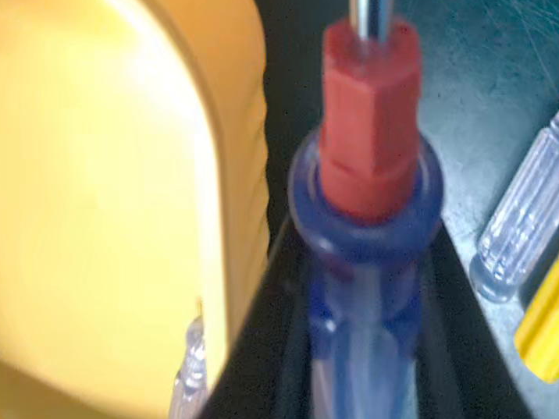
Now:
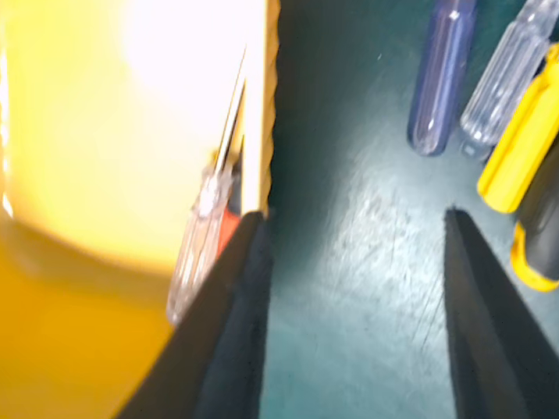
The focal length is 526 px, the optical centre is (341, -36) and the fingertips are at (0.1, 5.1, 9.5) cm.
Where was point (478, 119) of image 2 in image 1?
[501, 250]
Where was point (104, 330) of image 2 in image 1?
out of view
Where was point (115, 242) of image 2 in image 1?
[105, 389]
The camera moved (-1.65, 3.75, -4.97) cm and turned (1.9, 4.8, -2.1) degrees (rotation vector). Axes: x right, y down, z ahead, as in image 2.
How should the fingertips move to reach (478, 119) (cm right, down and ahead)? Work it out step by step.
Same point in image 1: (501, 250)
Lens distortion: small
With the camera's turn undone = (501, 250) rotated by (-1.9, -4.8, 2.1) degrees = (446, 272)
Parallax in y = 272 - 119 = 153 px
Pixels from centre = 272 - (-36) = 308 px
Depth = (focal length * move down - pixels from centre * move ahead) / parallax = (526 * 3.75 - 308 * (-4.97)) / 153 = (1972.5 - (-1530.76)) / 153 = 3503.26 / 153 = 22.9 cm
Right of the camera: about 6.0 cm
Down from the camera: about 6.3 cm
From the fingertips = (right, down, depth) - fingertips = (6.0, 6.3, 22.9) - (0.1, 5.1, 9.5) = (5.9, 1.2, 13.4) cm
If I closed now, would that point be between the fingertips? no
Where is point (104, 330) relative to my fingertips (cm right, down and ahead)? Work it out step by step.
Same point in image 1: out of view, so can't triangulate
Depth: about 24.4 cm
Right of the camera: about -11.0 cm
Down from the camera: about 15.9 cm
From the fingertips = (right, down, depth) - fingertips = (-11.0, 15.9, 24.4) - (0.1, 5.1, 9.5) = (-11.1, 10.8, 14.9) cm
If I closed now, would that point be between the fingertips? no
